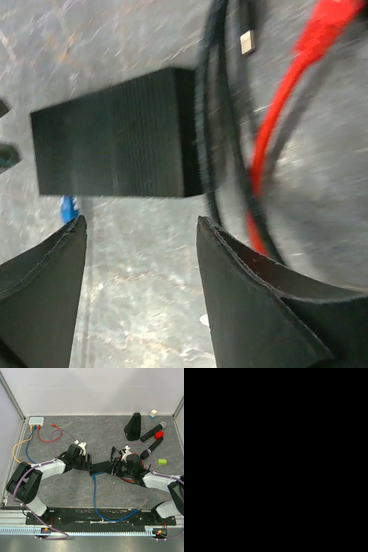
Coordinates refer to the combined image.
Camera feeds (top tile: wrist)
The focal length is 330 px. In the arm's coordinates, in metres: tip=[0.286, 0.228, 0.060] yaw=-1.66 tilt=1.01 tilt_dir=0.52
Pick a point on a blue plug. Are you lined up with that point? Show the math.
Blue plug: pixel (68, 208)
Spot straight below the gripper: (204, 207)
Gap right in the picture ≈ -0.110 m
Gap up in the picture ≈ -0.012 m
Picture right, in the arm's axes = (cos(yaw), sin(yaw)) = (cos(-1.66), sin(-1.66)) = (-0.089, -0.996)
Picture up, in the arm's axes = (-sin(yaw), cos(yaw)) = (0.996, -0.089)
Move = gap right × picture right + gap up × picture up = -0.110 × (-0.089, -0.996) + (-0.012) × (0.996, -0.089) = (-0.002, 0.111) m
Target = tip + move = (0.286, 0.228) + (-0.002, 0.111) = (0.284, 0.339) m
Length of the move = √((-0.002)² + 0.111²) = 0.111 m
Lined up (within 0.02 m)? 0.111 ≥ 0.02, so no
